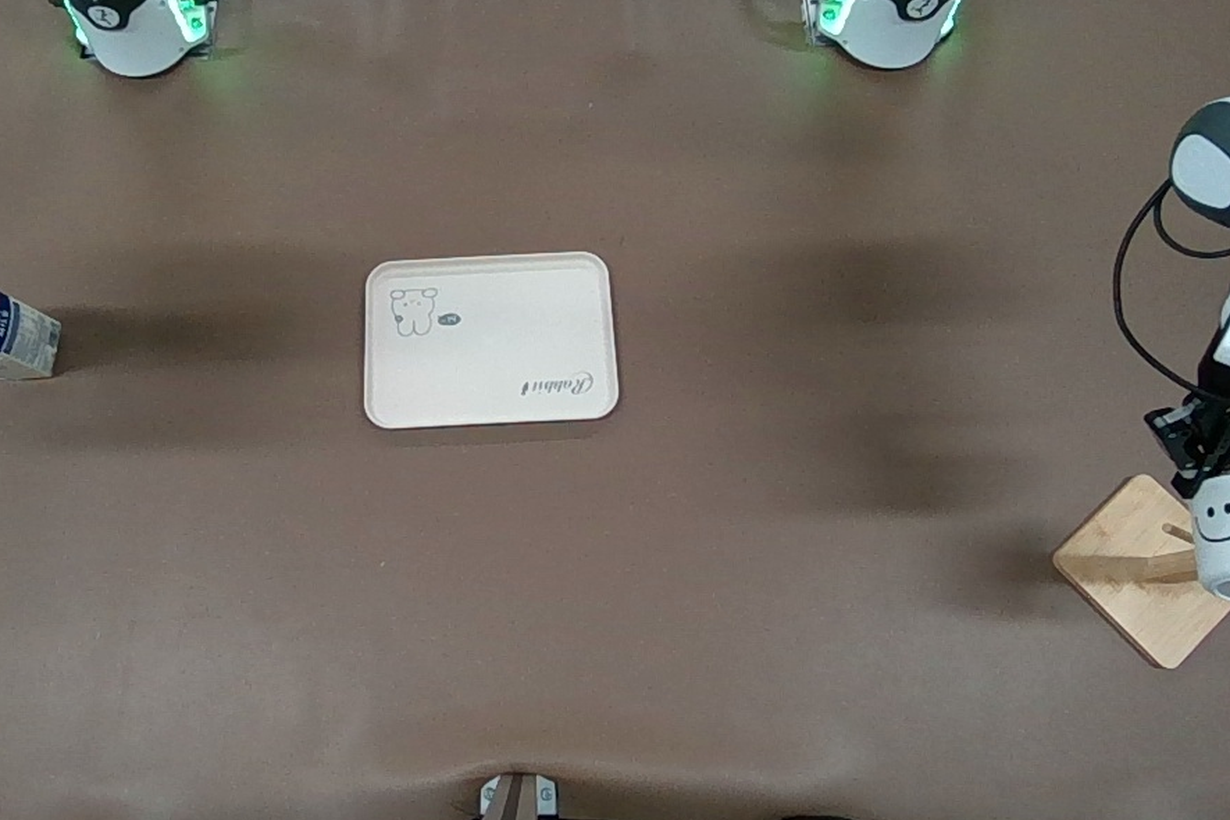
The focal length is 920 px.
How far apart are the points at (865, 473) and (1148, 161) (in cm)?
59.9
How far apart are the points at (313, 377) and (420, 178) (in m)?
0.305
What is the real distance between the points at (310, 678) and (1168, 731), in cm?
91.3
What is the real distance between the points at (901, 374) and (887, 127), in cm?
35.1
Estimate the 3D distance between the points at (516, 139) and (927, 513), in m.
0.689
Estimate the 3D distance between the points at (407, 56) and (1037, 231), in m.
0.863
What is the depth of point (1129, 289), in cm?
114.3
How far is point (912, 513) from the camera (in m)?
1.052
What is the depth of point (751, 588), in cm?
102.5
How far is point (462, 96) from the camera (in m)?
1.251
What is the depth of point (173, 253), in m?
1.190
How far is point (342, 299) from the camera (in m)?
1.160
